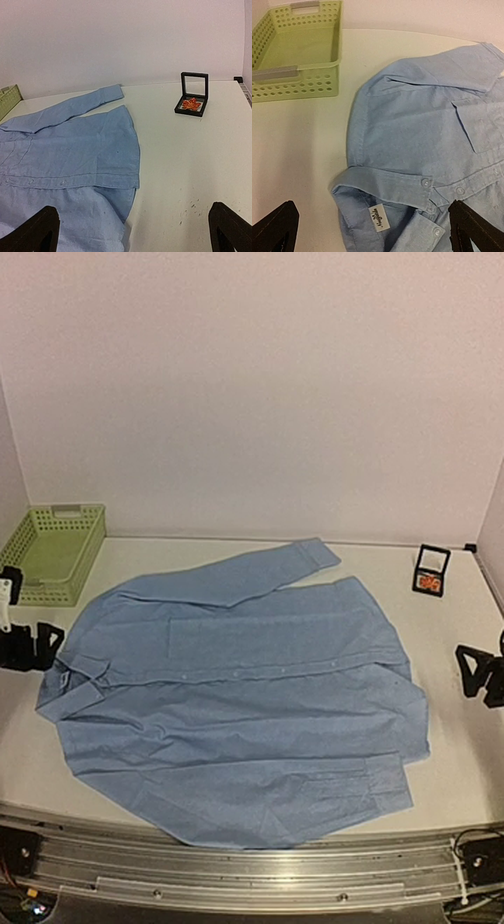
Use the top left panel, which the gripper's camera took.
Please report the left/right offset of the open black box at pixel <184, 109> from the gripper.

12.5 cm right, approximately.

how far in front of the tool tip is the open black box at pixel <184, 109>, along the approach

Looks like 33.0 cm.

